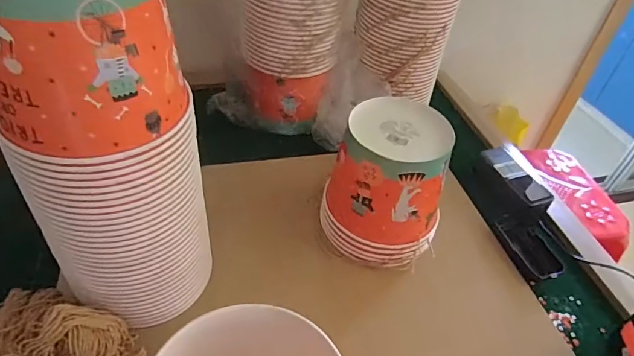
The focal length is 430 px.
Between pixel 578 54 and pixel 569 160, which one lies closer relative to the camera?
pixel 569 160

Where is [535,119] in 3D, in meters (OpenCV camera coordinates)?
(0.692, -0.184, 1.373)

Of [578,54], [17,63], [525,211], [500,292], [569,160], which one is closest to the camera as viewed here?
[17,63]

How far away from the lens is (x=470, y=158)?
726 mm

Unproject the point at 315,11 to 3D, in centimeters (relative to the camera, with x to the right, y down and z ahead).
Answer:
(-0.2, -24.2, 63.0)

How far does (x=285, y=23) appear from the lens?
0.634 metres

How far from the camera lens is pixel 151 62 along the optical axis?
0.326 meters

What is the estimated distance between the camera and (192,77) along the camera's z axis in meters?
0.941

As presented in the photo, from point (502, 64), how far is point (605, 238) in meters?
0.662

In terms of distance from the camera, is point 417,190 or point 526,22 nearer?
point 417,190

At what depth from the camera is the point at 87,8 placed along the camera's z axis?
10.80 inches

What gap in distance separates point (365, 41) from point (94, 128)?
0.526 m

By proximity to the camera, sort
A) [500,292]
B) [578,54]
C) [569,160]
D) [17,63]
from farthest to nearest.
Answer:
[578,54], [569,160], [500,292], [17,63]

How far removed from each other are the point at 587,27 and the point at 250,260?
3.774 feet

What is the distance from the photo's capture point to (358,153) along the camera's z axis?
507 millimetres

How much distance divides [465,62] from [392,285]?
3.470 ft

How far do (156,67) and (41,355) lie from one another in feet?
0.955

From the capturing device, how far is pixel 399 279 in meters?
0.579

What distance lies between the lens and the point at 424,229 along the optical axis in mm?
566

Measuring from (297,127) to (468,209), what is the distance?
0.323m

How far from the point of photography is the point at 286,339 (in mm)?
467

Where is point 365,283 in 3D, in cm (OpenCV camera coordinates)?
(6.5, 14.1, 58.0)

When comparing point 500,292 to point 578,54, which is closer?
point 500,292
